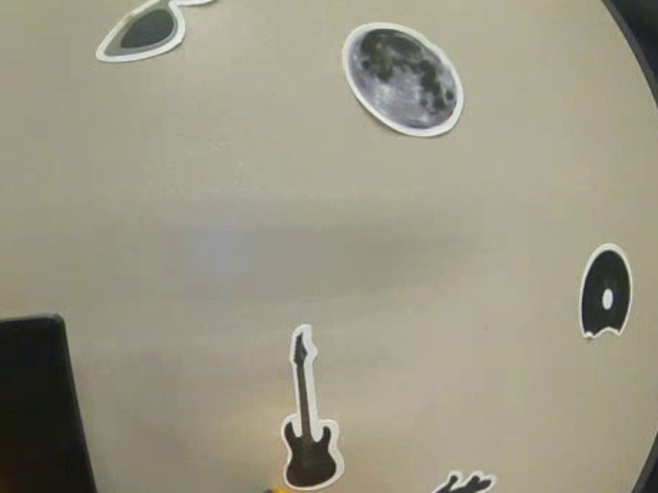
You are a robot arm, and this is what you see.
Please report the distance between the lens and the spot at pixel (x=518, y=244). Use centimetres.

17.3 centimetres

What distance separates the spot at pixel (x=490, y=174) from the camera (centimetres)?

16.9 centimetres

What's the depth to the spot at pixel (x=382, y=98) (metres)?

0.152 metres

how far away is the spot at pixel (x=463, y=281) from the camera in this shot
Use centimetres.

16.1 centimetres

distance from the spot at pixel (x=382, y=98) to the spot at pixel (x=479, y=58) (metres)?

0.061 metres

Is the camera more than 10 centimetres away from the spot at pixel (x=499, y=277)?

yes

